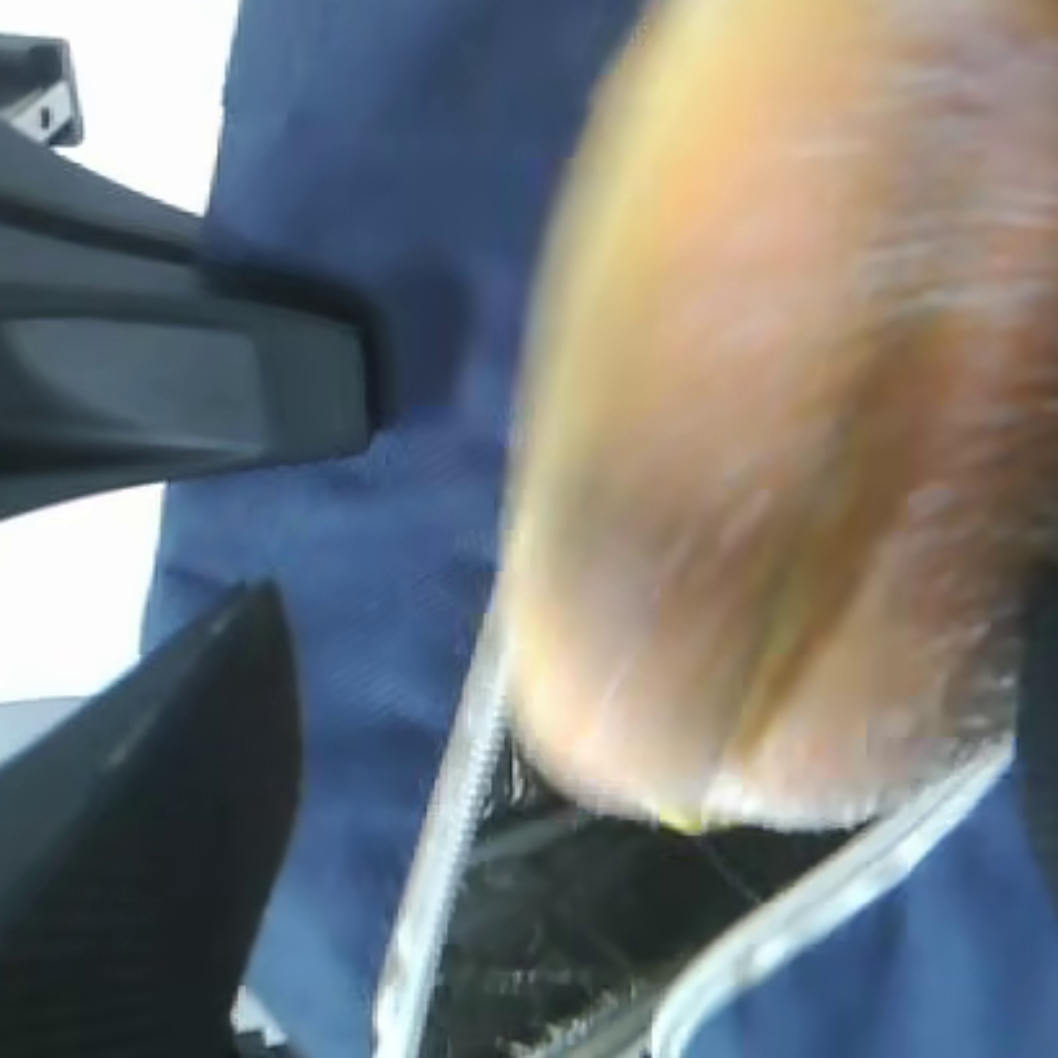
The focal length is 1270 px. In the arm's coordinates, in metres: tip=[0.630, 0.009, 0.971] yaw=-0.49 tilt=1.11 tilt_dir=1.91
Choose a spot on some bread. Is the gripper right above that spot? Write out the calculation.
Bread: pixel (842, 345)
Spot straight below the gripper: (653, 666)
Offset right in the picture ≈ 0.025 m
Offset up in the picture ≈ 0.026 m
Picture right, in the arm's axes = (cos(yaw), sin(yaw)) = (cos(-0.49), sin(-0.49)) = (0.882, -0.471)
Picture up, in the arm's axes = (-sin(yaw), cos(yaw)) = (0.471, 0.882)
Move = offset right × picture right + offset up × picture up = 0.025 × (0.882, -0.471) + 0.026 × (0.471, 0.882) = (0.034, 0.011) m
New position = tip + move = (0.630, 0.009) + (0.034, 0.011) = (0.664, 0.020) m
Length of the move = √(0.034² + 0.011²) = 0.036 m
Lined up (within 0.02 m)? 0.036 ≥ 0.02, so no
